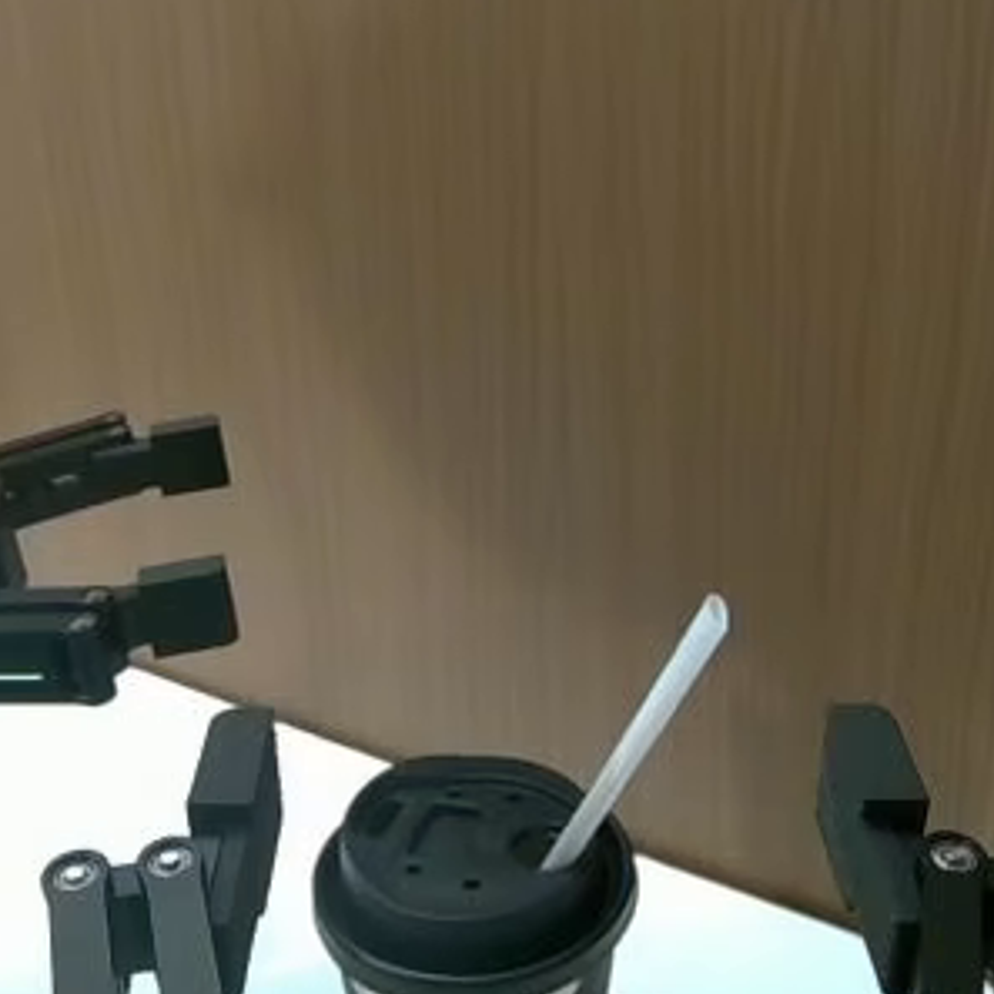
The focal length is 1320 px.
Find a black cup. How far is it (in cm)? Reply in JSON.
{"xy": [443, 922], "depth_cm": 33.3}
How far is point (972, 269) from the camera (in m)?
0.375
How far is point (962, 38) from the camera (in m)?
0.356
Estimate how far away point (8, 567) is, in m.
0.298
